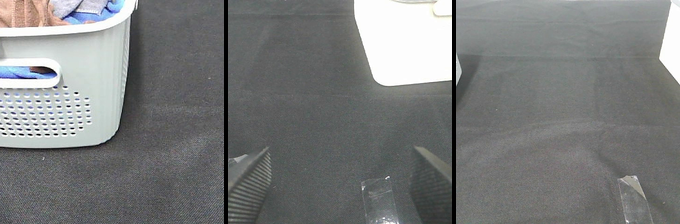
**Question:** What is the forward (approach-axis) distance from the jaw tips to the grey perforated basket at (33, 105)? Measure in mm.
**Answer:** 235

**Question:** In which direction and by how much should the end effector translate sideways to align with the grey perforated basket at (33, 105)? Measure in mm.
**Answer:** left by 89

**Question:** I'm the arm. In my wrist camera, how far is the reddish-brown towel at (7, 1) above or below where I'm pointing? Measure in mm.
**Answer:** up by 58

**Question:** Whether the reddish-brown towel at (7, 1) is to the gripper's right.
**Answer:** nope

